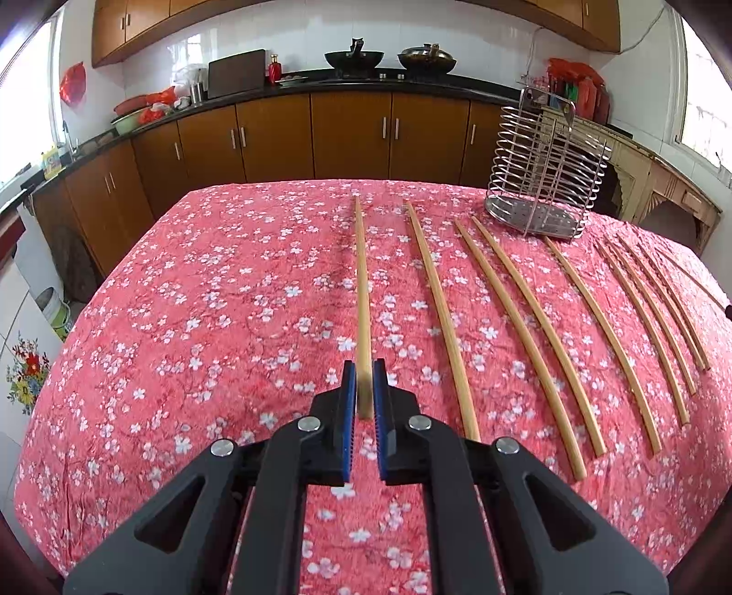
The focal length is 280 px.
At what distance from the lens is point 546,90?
1.165 m

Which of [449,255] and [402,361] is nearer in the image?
[402,361]

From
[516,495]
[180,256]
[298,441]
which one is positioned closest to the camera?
[516,495]

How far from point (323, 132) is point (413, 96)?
0.446 m

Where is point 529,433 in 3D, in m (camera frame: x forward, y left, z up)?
(0.121, -0.089, -0.073)

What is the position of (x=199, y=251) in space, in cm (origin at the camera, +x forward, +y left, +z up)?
(23.6, 15.9, 4.5)

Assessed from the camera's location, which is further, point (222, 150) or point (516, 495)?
point (222, 150)

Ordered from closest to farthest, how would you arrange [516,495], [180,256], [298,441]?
[516,495], [298,441], [180,256]

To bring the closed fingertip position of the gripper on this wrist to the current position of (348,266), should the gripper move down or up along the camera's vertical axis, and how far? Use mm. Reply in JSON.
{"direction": "up", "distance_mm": 59}

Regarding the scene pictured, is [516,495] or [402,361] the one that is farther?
[402,361]

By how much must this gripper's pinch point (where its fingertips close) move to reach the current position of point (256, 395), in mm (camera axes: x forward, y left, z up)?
(8, 59, -18)

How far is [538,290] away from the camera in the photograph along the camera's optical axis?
0.667 ft

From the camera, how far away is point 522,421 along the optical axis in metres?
0.126

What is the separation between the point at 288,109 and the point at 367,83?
1.227 ft

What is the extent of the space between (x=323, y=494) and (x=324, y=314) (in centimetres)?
11.1

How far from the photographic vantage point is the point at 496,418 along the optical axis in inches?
5.11

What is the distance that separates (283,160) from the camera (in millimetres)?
1221

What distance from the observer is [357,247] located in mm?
220

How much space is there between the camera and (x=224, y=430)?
0.122 meters

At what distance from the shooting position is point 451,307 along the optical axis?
0.189 m

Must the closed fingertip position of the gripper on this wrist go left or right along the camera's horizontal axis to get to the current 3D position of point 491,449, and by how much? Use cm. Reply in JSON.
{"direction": "right", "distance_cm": 3.6}

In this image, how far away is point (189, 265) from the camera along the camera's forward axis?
8.69 inches

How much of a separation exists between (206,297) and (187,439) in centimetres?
11.1

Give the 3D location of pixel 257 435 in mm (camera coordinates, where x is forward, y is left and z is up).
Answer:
(122, 54, -69)

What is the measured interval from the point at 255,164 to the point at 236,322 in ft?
4.367

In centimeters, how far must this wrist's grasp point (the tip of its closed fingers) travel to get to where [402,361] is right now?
3.5

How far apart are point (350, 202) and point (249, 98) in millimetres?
1186
